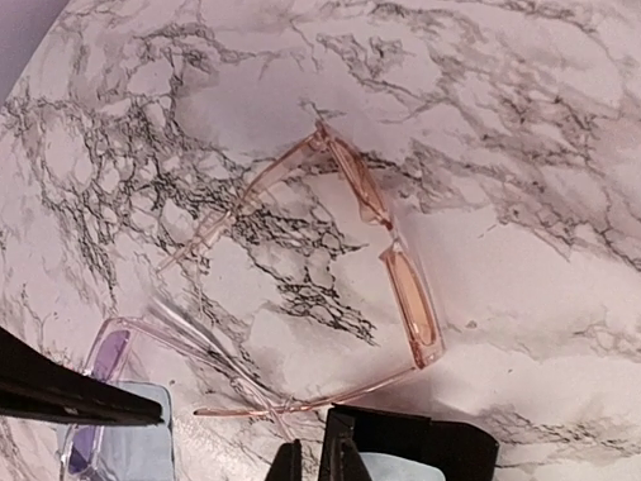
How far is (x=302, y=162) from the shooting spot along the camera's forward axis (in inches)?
11.16

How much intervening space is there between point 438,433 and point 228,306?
152 mm

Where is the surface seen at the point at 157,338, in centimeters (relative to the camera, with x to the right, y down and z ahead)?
(-11.6, 7.0, 29.2)

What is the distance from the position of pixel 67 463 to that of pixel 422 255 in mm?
335

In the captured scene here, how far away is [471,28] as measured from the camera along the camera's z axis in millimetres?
264

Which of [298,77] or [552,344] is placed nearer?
[552,344]

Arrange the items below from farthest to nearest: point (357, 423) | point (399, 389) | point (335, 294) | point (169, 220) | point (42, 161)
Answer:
point (42, 161) > point (169, 220) > point (335, 294) > point (399, 389) > point (357, 423)

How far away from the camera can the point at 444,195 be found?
24.9cm

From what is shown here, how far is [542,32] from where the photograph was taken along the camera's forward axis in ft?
0.810

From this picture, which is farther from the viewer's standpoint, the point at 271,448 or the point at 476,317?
the point at 271,448

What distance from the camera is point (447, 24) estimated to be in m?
0.271

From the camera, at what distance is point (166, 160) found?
0.323 meters

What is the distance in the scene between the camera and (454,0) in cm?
27.3

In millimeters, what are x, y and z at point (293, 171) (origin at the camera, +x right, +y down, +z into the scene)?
(-18, -45, 284)

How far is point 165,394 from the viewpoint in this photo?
281 millimetres

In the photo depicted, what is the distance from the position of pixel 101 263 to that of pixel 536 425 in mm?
329

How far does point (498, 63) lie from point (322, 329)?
20.3cm

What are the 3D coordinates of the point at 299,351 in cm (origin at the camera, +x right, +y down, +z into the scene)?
(-1.2, 6.6, 25.7)

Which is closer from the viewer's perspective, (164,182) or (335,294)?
(335,294)

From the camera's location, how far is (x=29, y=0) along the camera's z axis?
0.437 metres

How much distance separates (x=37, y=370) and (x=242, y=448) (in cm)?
19.4

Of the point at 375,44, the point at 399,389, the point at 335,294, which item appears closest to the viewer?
the point at 399,389

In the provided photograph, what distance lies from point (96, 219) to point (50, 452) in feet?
0.713
